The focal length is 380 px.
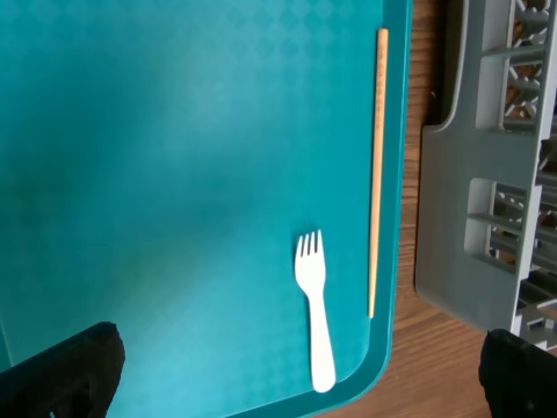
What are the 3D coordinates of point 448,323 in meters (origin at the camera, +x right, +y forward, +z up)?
(0.178, 0.383, -0.120)

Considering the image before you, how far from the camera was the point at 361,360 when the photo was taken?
0.352 metres

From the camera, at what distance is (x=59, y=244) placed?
0.812ft

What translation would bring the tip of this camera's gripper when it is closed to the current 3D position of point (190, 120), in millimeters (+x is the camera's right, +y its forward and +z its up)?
(-62, 156, 92)

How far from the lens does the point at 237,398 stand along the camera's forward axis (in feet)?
1.050

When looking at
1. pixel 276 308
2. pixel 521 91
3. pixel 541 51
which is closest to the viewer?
pixel 541 51

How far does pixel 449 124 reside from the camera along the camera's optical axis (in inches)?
11.12

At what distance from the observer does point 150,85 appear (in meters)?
0.238

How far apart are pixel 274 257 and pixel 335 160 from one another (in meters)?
0.088

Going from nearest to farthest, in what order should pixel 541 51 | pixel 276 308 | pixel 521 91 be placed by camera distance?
pixel 541 51
pixel 521 91
pixel 276 308

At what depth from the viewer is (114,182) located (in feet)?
0.812

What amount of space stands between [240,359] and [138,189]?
0.522 ft

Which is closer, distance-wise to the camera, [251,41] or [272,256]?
[251,41]

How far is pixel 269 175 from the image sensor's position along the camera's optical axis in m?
0.277

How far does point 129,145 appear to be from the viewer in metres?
0.244

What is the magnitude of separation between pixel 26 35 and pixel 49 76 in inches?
0.87

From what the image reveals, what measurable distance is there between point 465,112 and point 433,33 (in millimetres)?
73

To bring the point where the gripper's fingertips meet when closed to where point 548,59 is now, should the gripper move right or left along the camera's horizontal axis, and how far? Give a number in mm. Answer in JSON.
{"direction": "right", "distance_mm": 150}

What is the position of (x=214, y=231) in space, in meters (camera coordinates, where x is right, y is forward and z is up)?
(-0.046, 0.275, -0.016)

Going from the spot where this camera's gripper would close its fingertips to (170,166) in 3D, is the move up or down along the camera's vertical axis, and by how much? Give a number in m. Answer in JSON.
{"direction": "up", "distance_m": 0.062}

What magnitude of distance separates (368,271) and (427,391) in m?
0.184

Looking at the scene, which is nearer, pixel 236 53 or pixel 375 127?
pixel 236 53

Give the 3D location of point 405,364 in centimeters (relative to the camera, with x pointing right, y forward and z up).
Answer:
(13.1, 37.8, -15.9)

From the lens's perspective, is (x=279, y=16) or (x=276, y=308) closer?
(x=279, y=16)

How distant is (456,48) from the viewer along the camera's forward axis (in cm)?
26.8

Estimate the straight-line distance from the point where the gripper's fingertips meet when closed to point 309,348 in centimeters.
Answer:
25.1

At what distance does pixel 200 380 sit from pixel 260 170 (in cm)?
17.5
